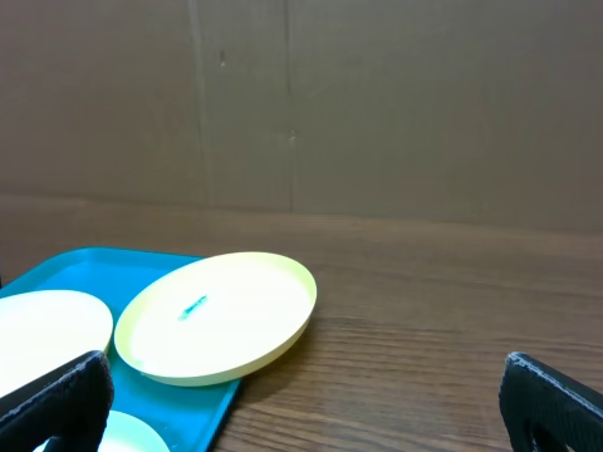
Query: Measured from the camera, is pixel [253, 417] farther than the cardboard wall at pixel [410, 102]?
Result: No
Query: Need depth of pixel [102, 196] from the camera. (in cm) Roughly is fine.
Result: Somewhere near 75 cm.
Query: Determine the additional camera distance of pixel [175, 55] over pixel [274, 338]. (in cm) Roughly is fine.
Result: Pixel [175, 55] sits 25 cm further back.
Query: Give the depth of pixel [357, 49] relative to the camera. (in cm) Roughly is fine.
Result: Close to 54 cm.
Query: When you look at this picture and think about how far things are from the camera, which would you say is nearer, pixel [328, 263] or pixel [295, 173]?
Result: Pixel [328, 263] sits closer.
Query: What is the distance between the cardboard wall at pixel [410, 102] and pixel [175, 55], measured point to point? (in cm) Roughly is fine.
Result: They're about 35 cm apart.
